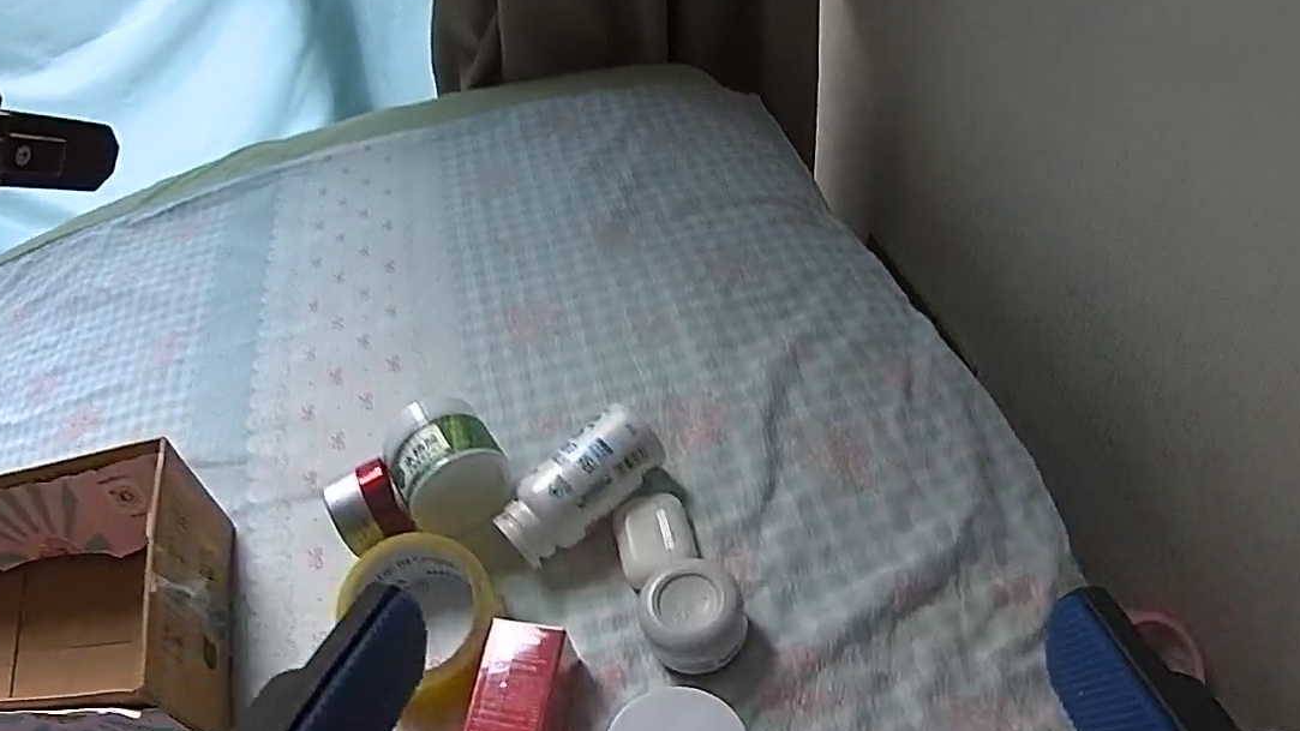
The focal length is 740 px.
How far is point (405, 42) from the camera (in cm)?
92.0
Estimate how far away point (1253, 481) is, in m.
0.416
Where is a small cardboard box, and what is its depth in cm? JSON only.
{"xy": [119, 547], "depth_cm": 37.8}
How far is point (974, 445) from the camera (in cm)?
47.6
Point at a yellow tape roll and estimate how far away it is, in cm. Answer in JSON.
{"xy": [432, 569], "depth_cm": 40.5}
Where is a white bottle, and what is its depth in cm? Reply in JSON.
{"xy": [606, 461], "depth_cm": 41.8}
